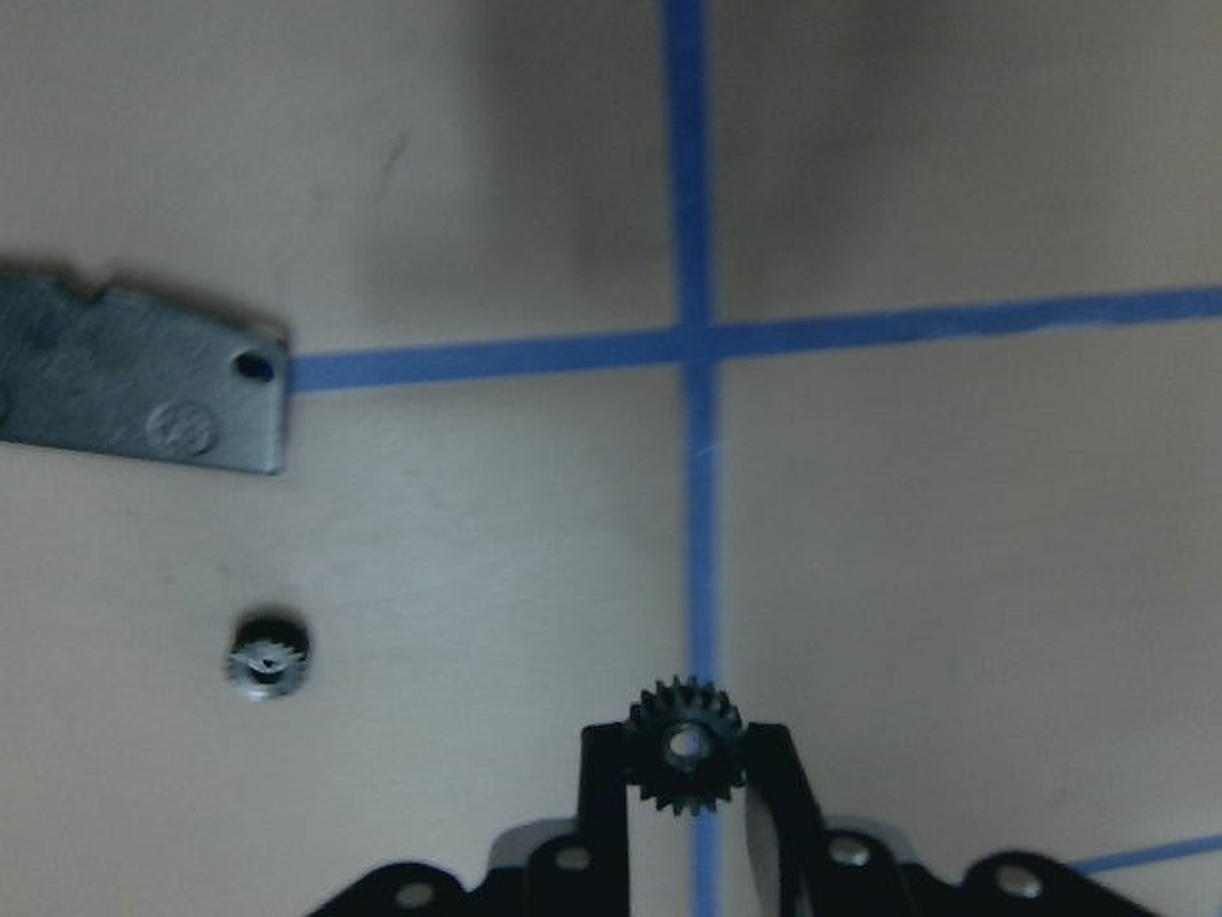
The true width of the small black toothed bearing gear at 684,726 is 0.019 metres.
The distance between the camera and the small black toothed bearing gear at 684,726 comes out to 0.152 metres.
